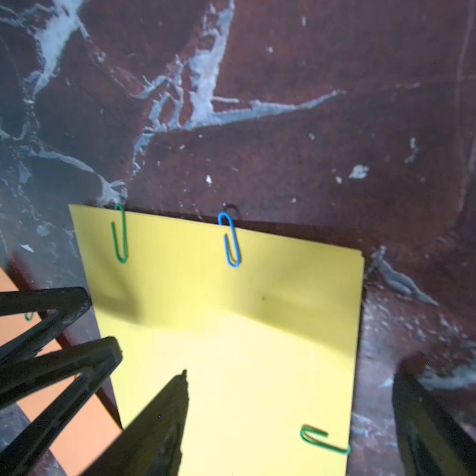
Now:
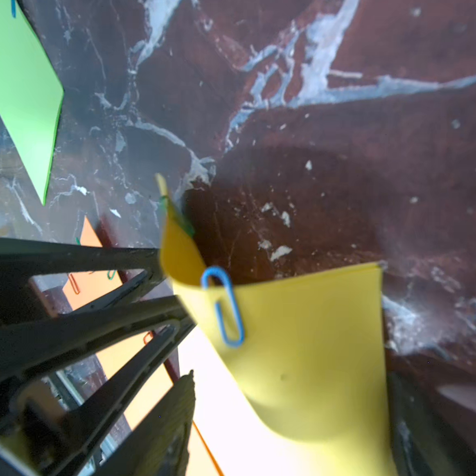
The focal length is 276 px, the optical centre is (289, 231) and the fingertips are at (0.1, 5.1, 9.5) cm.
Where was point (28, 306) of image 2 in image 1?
out of view
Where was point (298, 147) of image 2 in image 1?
[197, 164]
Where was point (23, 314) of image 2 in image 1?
out of view
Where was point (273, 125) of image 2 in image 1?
[173, 146]
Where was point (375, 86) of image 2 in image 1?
[250, 109]
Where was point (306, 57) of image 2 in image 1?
[192, 86]
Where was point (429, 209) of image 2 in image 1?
[306, 206]
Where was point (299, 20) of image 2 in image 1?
[182, 54]
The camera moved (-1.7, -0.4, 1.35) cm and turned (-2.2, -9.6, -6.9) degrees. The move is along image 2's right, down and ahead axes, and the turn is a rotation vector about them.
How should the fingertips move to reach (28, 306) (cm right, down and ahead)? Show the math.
Same point in image 1: out of view, so can't triangulate
Depth by eye ~ 12.4 cm
Right of the camera ~ -11.8 cm
Down from the camera ~ 3.1 cm
Offset = (right, down, depth) - fingertips = (-11.8, 3.1, 12.4) - (0.1, 5.1, 9.5) = (-11.9, -2.0, 2.9) cm
Is that point where the fingertips would close? no
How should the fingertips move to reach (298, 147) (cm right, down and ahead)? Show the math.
Same point in image 1: (197, 164)
Lens distortion: small
Without the rotation = (197, 164) rotated by (2.2, 9.6, 6.9) degrees = (254, 148)
Parallax in x = 254 - 298 = -44 px
Pixels from centre = 254 - 289 = -35 px
Depth = (focal length * move right - pixels from centre * move ahead) / parallax = (276 * (-1.7) - (-35) * 1.35) / (-44) = (-469.2 - (-47.25)) / (-44) = -421.95 / (-44) = 9.6 cm
Right of the camera ~ 0.3 cm
Down from the camera ~ -2.7 cm
Offset = (right, down, depth) - fingertips = (0.3, -2.7, 9.6) - (0.1, 5.1, 9.5) = (0.2, -7.8, 0.1) cm
Is that point where the fingertips would close? no
